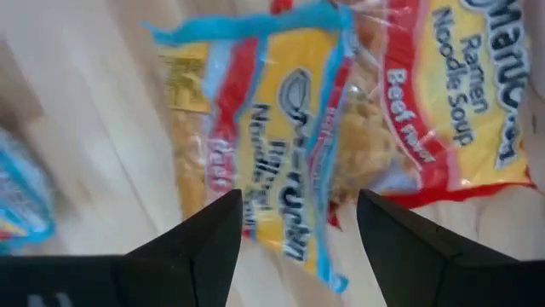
**Question:** how do i move the hand so it points straight at the red-banded beef packet at column 461, row 111, left/right and up/down
Answer in millimeters.
**Answer:** Move 80 millimetres right and 29 millimetres up to align with the red-banded beef packet at column 461, row 111.

**Question:** How big is the sideways gap from the hand to the blue-banded packet at column 281, row 146, and which way? Answer in millimeters.
**Answer:** That's 8 millimetres left.

**Question:** Give the along-axis distance from the fingertip plane to the blue-banded packet at column 281, row 146. Answer in millimeters.
**Answer:** Approximately 25 millimetres.

